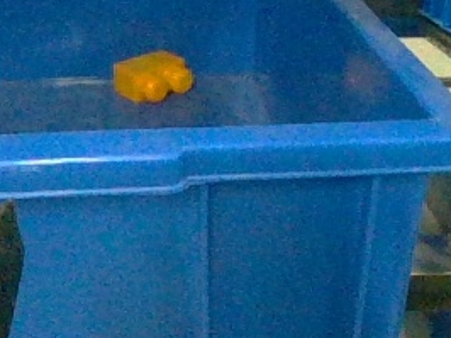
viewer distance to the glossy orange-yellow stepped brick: 67 centimetres
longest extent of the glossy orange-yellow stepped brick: 8 centimetres
